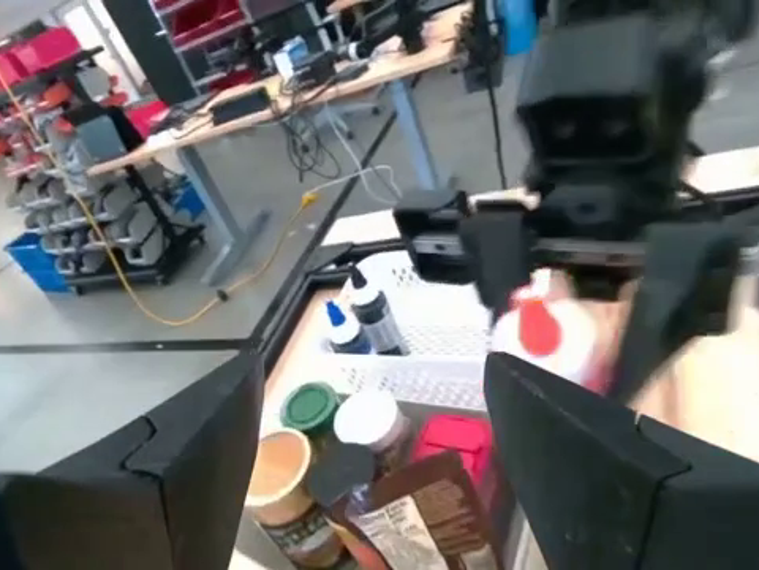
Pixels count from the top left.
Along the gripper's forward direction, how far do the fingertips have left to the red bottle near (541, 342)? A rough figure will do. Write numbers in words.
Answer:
Five centimetres
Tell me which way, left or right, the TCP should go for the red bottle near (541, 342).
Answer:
Right
